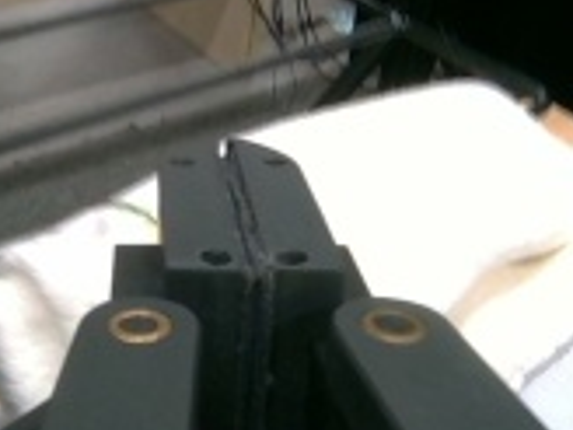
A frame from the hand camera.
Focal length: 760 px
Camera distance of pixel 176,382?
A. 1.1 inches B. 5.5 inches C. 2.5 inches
C

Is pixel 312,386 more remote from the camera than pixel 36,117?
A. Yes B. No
B

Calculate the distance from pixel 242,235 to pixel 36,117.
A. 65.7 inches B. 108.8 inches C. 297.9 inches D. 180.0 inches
A

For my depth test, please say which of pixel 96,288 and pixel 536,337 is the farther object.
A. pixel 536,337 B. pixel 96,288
A

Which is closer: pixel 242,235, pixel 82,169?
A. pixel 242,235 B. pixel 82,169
A

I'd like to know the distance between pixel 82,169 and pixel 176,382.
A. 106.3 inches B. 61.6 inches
B

